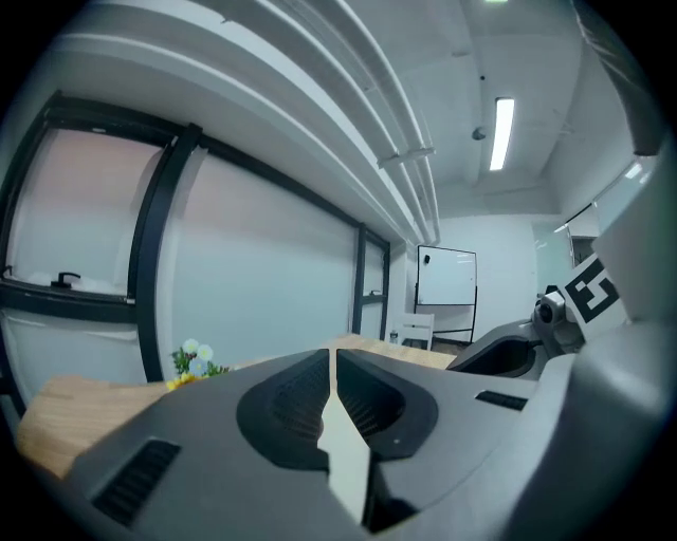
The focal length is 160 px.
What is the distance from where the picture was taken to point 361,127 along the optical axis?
0.714m

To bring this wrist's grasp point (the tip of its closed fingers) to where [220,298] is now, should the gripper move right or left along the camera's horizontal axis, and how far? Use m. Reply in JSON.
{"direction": "left", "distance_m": 0.595}

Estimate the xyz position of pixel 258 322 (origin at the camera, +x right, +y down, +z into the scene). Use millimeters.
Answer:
(-457, 315, 875)

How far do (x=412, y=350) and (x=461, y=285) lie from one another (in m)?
2.014

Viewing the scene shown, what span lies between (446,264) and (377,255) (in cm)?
109.5

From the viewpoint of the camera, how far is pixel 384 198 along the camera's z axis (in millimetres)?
1511

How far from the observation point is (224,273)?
28.72 inches

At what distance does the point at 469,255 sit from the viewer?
2079mm

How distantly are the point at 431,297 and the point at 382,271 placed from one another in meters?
0.808

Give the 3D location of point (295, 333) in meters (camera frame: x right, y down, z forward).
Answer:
(-0.285, 0.459, 1.092)

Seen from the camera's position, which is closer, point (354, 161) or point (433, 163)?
point (354, 161)

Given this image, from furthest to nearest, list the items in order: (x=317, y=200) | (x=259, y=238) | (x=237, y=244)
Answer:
(x=317, y=200) > (x=259, y=238) > (x=237, y=244)

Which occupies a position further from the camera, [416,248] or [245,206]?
[416,248]

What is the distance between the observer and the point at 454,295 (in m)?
2.029

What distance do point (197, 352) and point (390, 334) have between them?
4.322 feet

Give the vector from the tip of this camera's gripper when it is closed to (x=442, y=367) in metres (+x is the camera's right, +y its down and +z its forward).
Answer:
(0.448, 0.357, 0.424)

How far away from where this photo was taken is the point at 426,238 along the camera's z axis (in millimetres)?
2583

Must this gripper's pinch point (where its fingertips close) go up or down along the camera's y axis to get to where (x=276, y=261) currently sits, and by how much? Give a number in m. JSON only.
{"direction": "up", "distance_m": 0.111}

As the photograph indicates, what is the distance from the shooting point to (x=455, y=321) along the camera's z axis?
7.607ft

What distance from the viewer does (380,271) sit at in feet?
7.314

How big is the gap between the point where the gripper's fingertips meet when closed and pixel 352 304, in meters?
1.620

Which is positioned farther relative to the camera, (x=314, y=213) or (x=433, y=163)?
(x=433, y=163)

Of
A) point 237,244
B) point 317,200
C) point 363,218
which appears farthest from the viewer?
point 363,218

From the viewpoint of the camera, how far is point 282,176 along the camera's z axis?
3.036 ft

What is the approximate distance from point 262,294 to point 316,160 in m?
0.849

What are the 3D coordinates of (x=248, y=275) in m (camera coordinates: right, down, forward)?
(-0.489, 0.027, 0.830)

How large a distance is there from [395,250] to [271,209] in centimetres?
192.7
